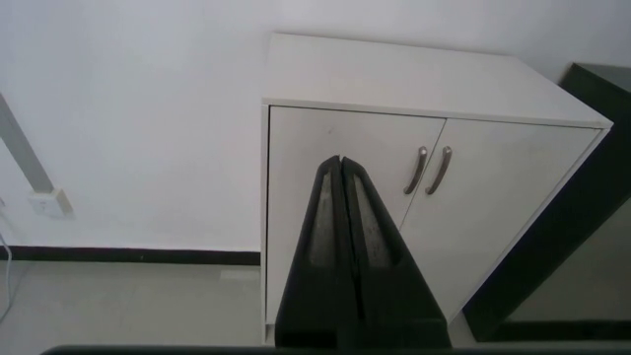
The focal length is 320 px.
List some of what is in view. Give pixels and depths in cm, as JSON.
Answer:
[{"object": "cabinet", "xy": [433, 108], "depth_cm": 35.4}]

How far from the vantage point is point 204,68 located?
21.17 inches

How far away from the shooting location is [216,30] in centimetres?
50.2

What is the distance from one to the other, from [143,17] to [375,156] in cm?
41.0

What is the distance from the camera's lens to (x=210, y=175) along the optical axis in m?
0.680

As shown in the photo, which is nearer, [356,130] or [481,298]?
[356,130]

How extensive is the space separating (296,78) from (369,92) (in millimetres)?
85

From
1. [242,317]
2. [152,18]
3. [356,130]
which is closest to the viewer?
[356,130]

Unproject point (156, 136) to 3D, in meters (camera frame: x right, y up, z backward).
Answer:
(-0.301, 0.086, -0.614)

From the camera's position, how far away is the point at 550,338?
2.841ft

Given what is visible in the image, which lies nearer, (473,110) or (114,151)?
(473,110)

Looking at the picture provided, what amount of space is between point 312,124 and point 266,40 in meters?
0.246

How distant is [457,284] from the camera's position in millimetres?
603

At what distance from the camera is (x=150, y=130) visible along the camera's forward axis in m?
0.606

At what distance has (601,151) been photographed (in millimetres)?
507

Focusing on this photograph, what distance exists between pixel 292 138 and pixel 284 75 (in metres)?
0.079

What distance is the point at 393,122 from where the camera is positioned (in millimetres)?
358

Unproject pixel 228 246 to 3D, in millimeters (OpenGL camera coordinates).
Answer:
(-222, -167, -835)
